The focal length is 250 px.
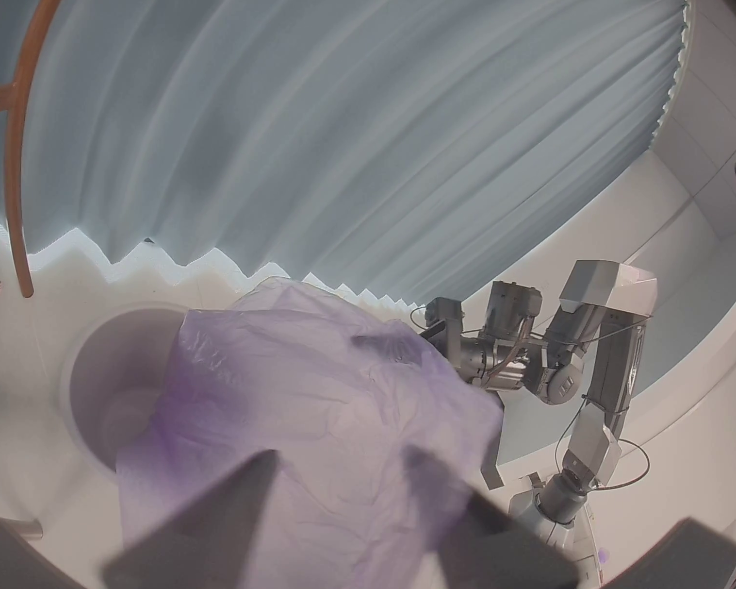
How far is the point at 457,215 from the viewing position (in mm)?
1073

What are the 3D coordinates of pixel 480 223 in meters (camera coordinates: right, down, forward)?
(0.569, -0.366, 1.226)

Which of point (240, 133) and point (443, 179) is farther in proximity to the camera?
point (443, 179)

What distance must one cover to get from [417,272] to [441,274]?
26.0cm

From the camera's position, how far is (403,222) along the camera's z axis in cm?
92.1

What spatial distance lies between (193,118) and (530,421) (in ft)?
6.368

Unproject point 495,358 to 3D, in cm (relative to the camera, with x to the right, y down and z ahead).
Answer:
(13.7, 6.4, 25.0)

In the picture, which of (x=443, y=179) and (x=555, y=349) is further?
(x=443, y=179)

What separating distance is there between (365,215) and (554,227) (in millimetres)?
1953

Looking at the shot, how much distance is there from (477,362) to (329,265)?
2.664 ft

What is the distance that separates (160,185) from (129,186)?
111 millimetres

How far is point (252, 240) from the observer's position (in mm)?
664

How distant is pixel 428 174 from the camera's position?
817 millimetres

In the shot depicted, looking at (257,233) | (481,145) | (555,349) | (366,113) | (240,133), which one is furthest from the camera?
(481,145)

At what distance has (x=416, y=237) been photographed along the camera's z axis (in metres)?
1.076

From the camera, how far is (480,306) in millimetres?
2274

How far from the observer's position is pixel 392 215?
90.0 cm

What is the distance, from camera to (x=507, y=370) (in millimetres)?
255

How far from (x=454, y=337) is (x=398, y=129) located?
0.657 meters

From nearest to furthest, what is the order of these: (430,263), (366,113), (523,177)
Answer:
(366,113), (523,177), (430,263)

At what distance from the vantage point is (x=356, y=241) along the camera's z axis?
3.097ft

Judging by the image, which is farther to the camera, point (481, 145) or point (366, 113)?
point (481, 145)

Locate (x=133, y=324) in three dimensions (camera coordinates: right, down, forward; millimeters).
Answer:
(-289, 29, 229)
